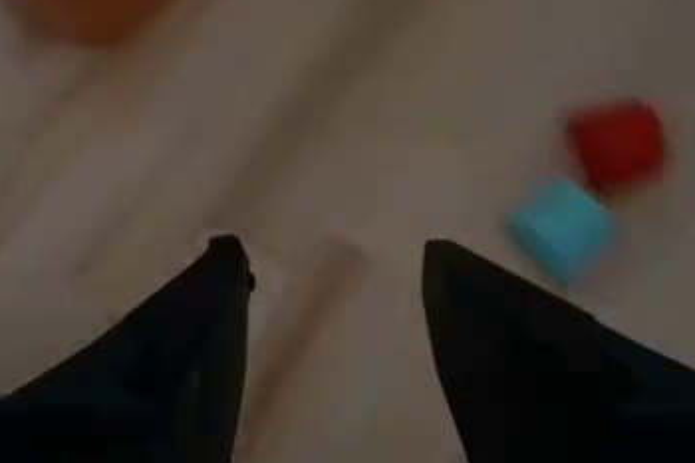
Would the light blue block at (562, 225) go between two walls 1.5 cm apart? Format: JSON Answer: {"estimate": false}
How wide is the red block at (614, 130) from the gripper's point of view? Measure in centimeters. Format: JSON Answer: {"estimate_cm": 3.7}
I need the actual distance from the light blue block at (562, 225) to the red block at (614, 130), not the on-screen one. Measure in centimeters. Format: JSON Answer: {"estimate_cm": 5.2}
